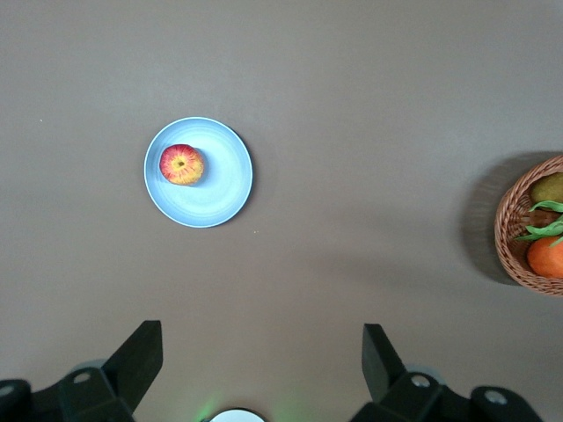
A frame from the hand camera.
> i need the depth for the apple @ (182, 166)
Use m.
0.570 meters.
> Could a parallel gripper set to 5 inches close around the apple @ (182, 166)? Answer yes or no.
Yes.
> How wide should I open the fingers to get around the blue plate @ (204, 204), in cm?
19.7 centimeters.
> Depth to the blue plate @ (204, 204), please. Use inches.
25.2 inches.
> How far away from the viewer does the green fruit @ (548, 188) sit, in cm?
56.2 centimeters.
